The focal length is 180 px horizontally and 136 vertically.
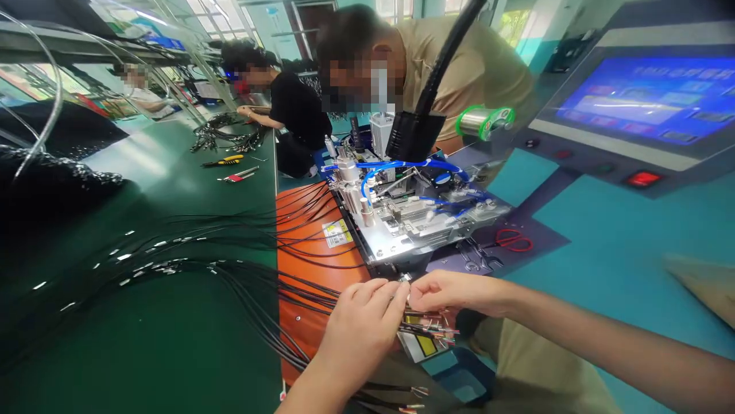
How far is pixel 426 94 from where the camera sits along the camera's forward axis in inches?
5.52

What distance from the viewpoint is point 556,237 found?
1.529 ft

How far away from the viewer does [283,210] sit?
0.467 meters

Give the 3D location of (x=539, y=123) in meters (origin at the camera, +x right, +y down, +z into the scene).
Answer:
(0.298, -0.199, 0.320)

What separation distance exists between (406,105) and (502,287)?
26.82 inches

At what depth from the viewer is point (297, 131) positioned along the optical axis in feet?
4.324

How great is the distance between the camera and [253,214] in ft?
1.535

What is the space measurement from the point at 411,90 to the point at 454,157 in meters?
0.367

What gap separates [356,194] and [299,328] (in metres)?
0.265

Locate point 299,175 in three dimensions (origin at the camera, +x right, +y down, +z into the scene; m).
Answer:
(-0.739, -0.464, 1.888)

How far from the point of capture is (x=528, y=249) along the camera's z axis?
45.8 cm

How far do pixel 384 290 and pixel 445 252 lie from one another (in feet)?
0.951

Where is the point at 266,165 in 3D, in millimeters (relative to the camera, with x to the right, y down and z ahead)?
(-411, -225, 717)

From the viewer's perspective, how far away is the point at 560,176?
347mm

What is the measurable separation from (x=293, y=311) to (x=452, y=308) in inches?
9.00

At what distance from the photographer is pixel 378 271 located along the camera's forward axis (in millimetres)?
313

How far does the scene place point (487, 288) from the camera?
0.652ft
